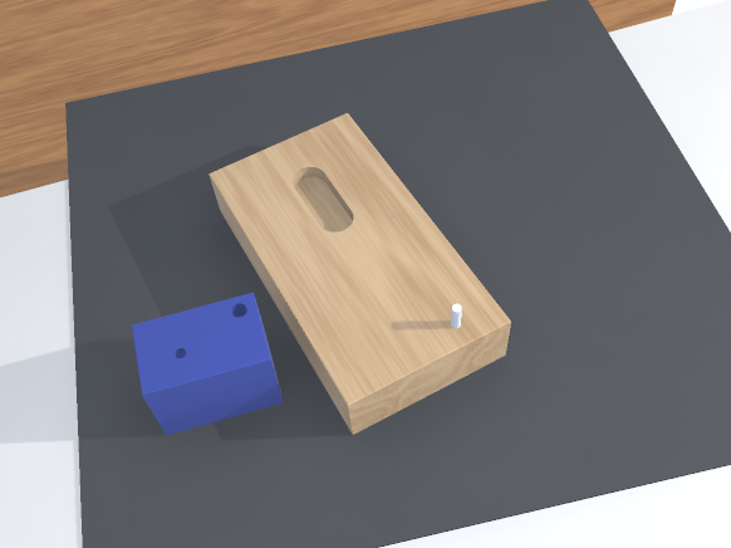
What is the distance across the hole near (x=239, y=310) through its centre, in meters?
0.009

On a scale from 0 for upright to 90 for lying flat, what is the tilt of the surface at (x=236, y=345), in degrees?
90

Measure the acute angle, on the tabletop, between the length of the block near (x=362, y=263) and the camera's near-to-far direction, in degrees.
24

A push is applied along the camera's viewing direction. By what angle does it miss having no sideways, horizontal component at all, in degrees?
35

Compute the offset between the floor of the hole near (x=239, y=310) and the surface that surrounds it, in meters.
0.012

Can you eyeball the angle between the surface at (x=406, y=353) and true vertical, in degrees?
90

